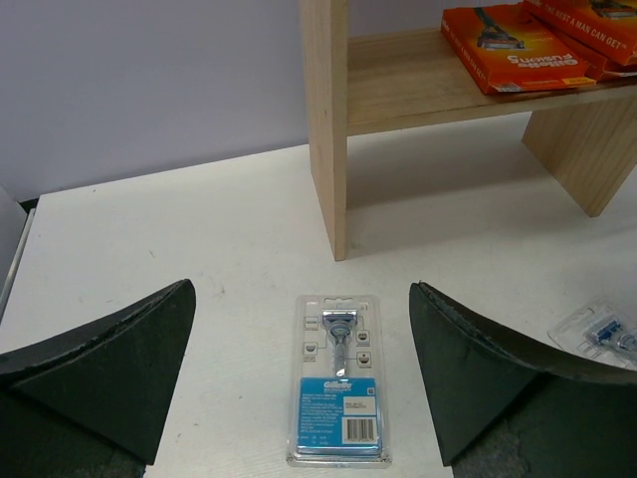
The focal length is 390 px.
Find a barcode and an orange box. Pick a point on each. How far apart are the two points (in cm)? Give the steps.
Barcode: at (359, 430), depth ≈ 37.8 cm
Orange box: at (508, 50), depth ≈ 41.8 cm
Gap in the image plane ≈ 42.3 cm
Depth gap = 41.8 − 37.8 = 4.0 cm
Distance = √(gap in the image plane² + depth gap²) = √(42.3² + 4.0²) = 42.5 cm
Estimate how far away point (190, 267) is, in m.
0.545
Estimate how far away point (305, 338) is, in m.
0.467
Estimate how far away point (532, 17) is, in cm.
46.7
